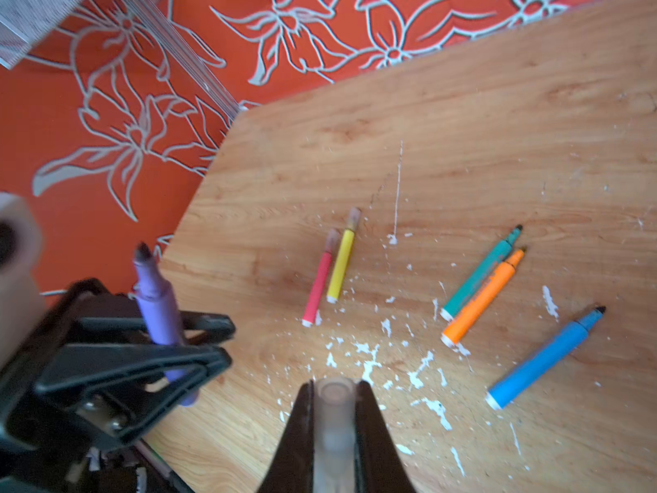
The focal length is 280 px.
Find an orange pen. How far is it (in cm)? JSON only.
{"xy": [493, 284], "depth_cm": 27.5}
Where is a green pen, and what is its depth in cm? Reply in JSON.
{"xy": [501, 250], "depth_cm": 28.6}
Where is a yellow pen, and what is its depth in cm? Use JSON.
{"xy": [334, 286], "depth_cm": 36.8}
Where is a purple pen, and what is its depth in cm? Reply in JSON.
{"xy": [157, 300], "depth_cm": 13.0}
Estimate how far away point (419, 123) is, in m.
0.442
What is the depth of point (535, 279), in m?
0.272
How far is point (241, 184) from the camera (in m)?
0.627
